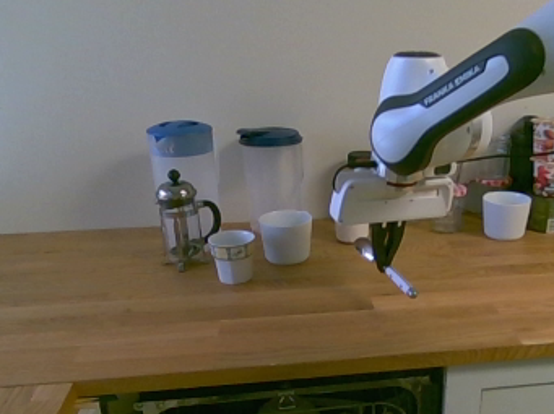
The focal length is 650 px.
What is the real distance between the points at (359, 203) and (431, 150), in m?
0.204
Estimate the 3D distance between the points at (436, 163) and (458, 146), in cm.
3.8
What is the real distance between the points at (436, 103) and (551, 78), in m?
0.132
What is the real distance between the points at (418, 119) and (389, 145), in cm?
5.1
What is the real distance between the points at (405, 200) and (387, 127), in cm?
21.4
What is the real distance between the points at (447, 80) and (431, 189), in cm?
28.5
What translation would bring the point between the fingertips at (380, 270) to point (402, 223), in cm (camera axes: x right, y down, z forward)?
3.2, -7.3, -4.9
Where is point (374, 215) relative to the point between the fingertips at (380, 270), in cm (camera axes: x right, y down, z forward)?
-1.2, -8.1, -8.7
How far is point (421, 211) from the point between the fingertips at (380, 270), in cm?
12.3
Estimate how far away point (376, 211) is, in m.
0.993
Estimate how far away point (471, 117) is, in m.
0.743
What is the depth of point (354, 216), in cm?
98.2
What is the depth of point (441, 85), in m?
0.748
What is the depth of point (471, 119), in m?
0.748
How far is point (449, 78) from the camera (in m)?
0.740
